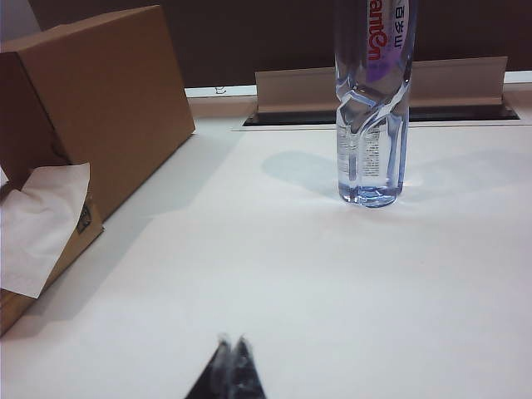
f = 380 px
### Would you need to subtract from the bottle @ x=376, y=29's x-coordinate to reach the centre's x?
yes

### Suppose the picture is shown in a mirror. Does the bottle @ x=376, y=29 then appear on the right?
no

### Should the camera swing left or right to bring the brown cardboard box @ x=93, y=91 toward the centre of the view?
left

